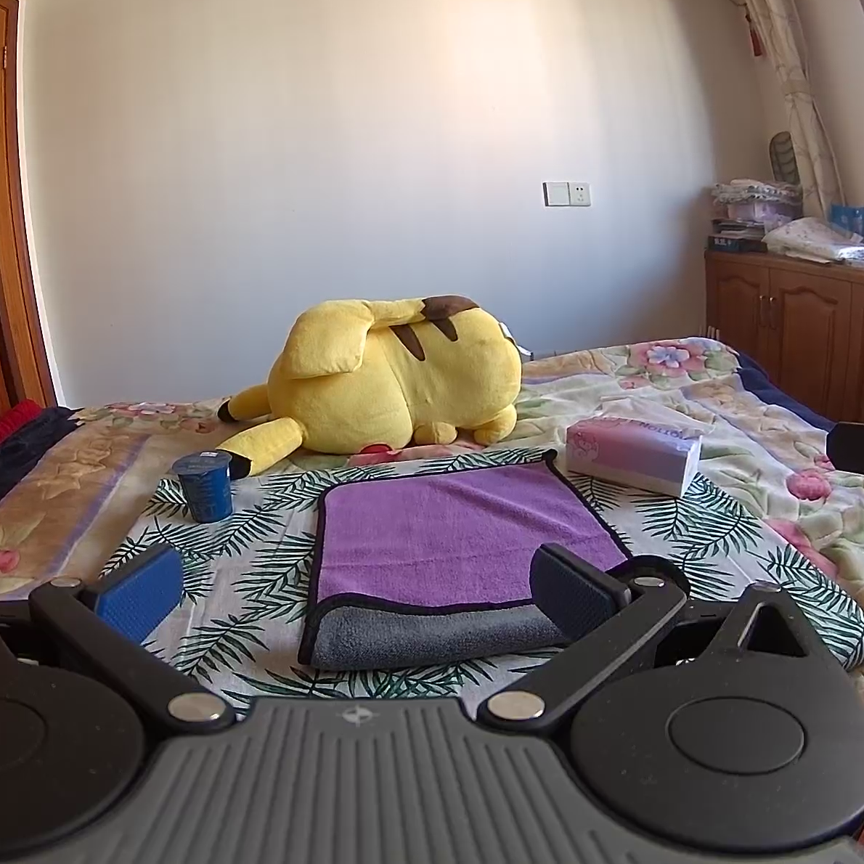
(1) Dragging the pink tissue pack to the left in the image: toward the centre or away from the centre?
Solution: Toward the centre.
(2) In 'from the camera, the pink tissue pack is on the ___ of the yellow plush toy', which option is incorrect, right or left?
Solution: Left.
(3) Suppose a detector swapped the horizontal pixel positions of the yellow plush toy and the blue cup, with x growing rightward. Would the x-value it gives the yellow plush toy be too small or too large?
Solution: Too small.
